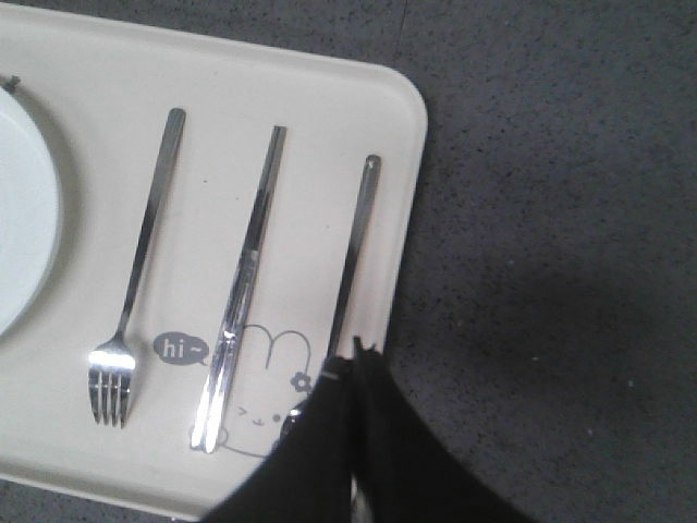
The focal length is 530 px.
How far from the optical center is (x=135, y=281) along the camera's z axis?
0.31m

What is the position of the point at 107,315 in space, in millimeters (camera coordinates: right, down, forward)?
(-135, 38, 307)

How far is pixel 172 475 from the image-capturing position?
0.30 meters

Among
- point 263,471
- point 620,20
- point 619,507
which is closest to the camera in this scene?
point 263,471

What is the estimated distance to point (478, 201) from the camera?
308 mm

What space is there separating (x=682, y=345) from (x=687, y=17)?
189 mm

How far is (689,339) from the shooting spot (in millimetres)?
295

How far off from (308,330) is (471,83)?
17.2 centimetres

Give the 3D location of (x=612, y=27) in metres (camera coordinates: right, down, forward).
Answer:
(0.156, -0.129, 0.316)

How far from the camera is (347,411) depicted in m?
0.09

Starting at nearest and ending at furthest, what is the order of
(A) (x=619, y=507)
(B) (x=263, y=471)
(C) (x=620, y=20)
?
(B) (x=263, y=471)
(A) (x=619, y=507)
(C) (x=620, y=20)

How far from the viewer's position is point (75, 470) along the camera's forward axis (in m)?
0.30

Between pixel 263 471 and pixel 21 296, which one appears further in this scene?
pixel 21 296

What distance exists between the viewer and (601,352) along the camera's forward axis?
29.5 cm

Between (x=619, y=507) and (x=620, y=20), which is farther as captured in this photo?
(x=620, y=20)

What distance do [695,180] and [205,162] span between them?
0.28 meters

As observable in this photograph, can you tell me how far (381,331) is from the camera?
29.8 centimetres

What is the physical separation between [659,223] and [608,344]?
2.91 inches

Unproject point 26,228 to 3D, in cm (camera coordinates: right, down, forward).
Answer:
(-17.9, -1.2, 30.4)

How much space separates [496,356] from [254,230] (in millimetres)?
153

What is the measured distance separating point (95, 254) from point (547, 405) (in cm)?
26.7

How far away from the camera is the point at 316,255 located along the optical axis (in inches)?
12.08
